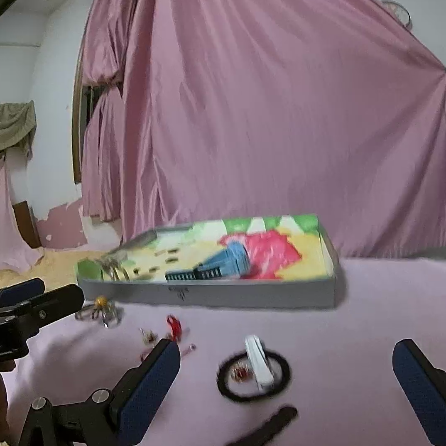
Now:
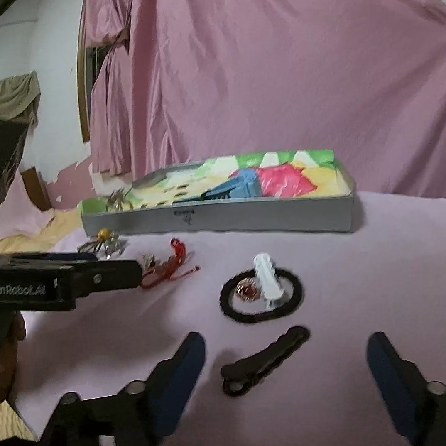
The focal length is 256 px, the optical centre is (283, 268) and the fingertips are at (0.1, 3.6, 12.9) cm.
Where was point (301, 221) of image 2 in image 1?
[287, 300]
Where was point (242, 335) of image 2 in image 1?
[239, 415]
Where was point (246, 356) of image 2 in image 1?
[244, 433]
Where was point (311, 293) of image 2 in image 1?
[298, 374]
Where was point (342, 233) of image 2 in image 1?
[326, 308]
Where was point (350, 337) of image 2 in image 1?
[335, 413]
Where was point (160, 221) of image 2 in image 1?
[155, 295]
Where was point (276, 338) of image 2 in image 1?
[269, 418]
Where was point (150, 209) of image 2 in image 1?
[145, 283]
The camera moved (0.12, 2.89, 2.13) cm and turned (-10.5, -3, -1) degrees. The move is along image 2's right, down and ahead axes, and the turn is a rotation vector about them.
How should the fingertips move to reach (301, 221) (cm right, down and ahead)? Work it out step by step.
In image 1: (287, 300)
Lens distortion: small
With the camera's turn undone = (287, 300) rotated by (10.5, 3, 1) degrees = (300, 253)
Parallax in y = 253 - 221 = 32 px
Pixels from centre = 253 - 268 = -15 px
Depth = (focal length * move down - pixels from centre * move ahead) / parallax = (256 * 2.89 - (-15) * 2.13) / 32 = (739.84 - (-31.95)) / 32 = 771.79 / 32 = 24.1 cm
Right of the camera = (x - centre x) * depth / focal length = (301 - 283) * 24.1 / 256 = 1.7 cm
Down from the camera = (y - centre y) * depth / focal length = (221 - 268) * 24.1 / 256 = -4.4 cm
From the fingertips = (right, down, depth) - fingertips = (1.7, -4.4, 24.1) - (0.1, 3.6, 12.9) = (1.6, -8.0, 11.2) cm
Between the fingers? no
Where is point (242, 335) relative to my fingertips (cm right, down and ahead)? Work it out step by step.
In image 1: (239, 415)
Lens distortion: too large to triangulate
Estimated depth ≈ 14.1 cm
Right of the camera ≈ -2.4 cm
Down from the camera ≈ 3.8 cm
From the fingertips = (right, down, depth) - fingertips = (-2.4, 3.8, 14.1) - (0.1, 3.6, 12.9) = (-2.5, 0.2, 1.2) cm
Between the fingers? maybe
